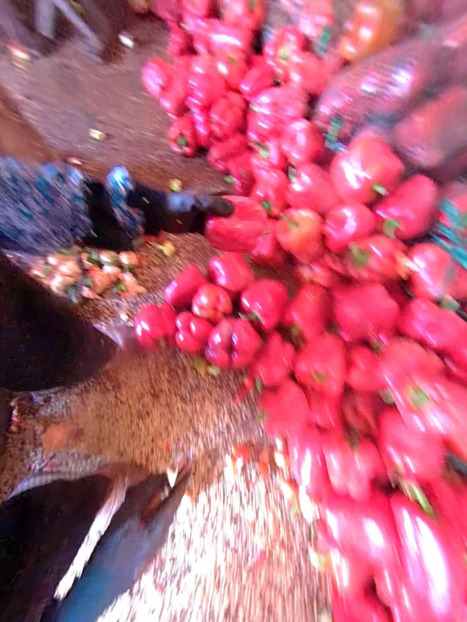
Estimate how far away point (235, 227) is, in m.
0.358
